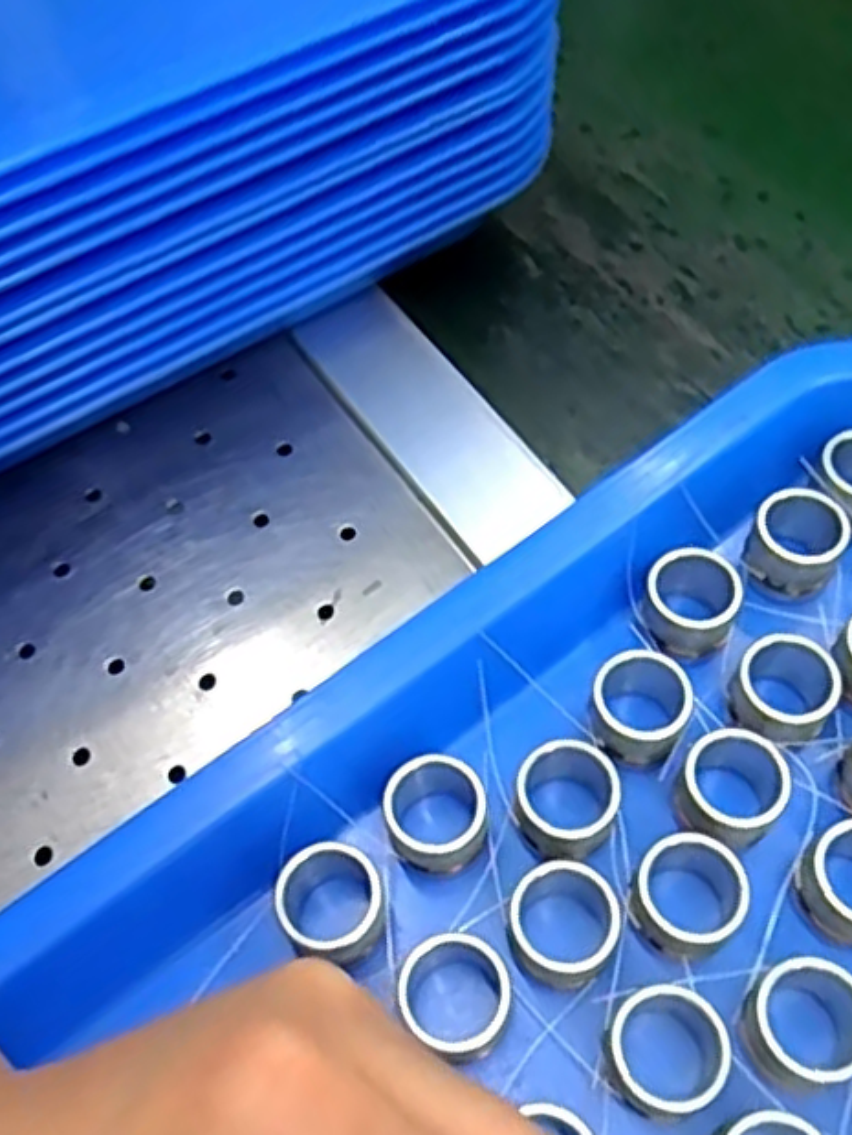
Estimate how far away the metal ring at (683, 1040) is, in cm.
22.9
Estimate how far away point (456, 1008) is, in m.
0.23
